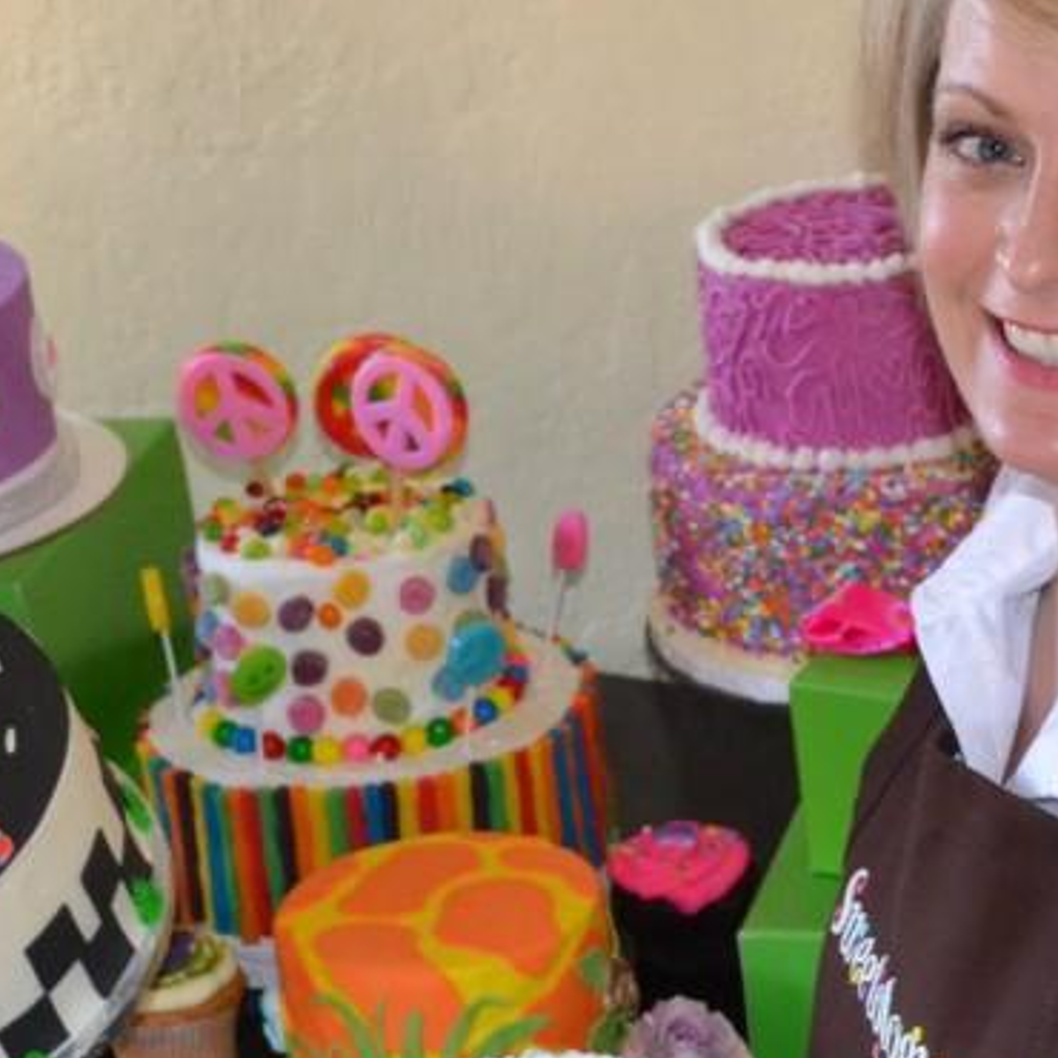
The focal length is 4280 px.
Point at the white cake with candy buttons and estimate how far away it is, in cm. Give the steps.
Location: (353, 639)
Edge pixels: (324, 358), (370, 844)
Size in pixels = √((370 − 324)² + (844 − 358)²) = 488 px
Actual size ≈ 27.5 cm
Distance = focal length × actual size / size in pixels = 4280 × 27.5 / 488 = 241.2 cm
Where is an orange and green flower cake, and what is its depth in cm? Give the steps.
Location: (438, 965)
Edge pixels: (281, 1016), (604, 910)
Size in pixels = √((604 − 281)² + (1016 − 910)²) = 340 px
Actual size ≈ 17.7 cm
Distance = focal length × actual size / size in pixels = 4280 × 17.7 / 340 = 222.8 cm
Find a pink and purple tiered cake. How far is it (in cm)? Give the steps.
Location: (802, 433)
Edge pixels: (750, 696), (853, 181)
Size in pixels = √((853 − 750)² + (696 − 181)²) = 525 px
Actual size ≈ 29.5 cm
Distance = focal length × actual size / size in pixels = 4280 × 29.5 / 525 = 240.5 cm
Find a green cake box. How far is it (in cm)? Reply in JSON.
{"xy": [813, 856], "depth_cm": 228.2}
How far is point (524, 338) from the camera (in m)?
2.744
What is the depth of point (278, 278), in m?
2.824
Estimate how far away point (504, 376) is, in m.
2.761
